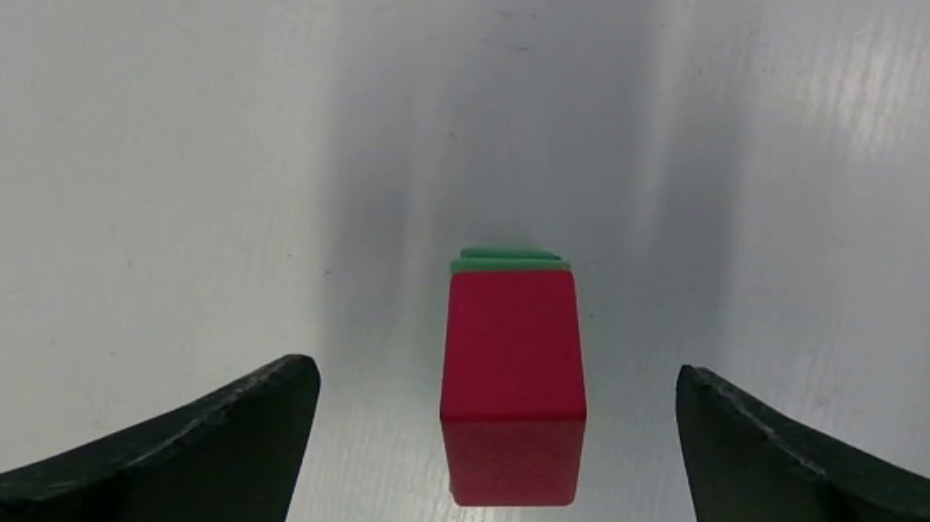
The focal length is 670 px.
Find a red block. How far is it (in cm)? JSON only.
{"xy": [513, 397], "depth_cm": 14.2}
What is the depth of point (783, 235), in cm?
23.8
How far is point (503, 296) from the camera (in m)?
0.158
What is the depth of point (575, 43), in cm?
23.2
